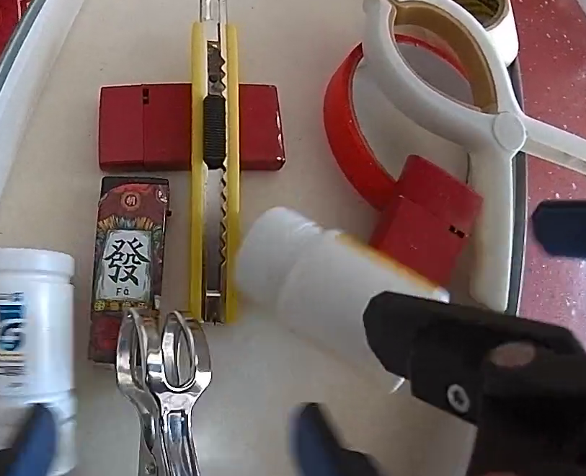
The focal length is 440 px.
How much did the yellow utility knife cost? The photo can't show what the knife cost, so I can't tell.
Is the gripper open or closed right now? It's hard to tell, because only parts of the dark gripper show at the edges of the photo.
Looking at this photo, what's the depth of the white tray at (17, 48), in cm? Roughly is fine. around 13 centimetres
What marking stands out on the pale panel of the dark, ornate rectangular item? A large black Chinese character
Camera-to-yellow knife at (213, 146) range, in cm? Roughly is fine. around 15 centimetres
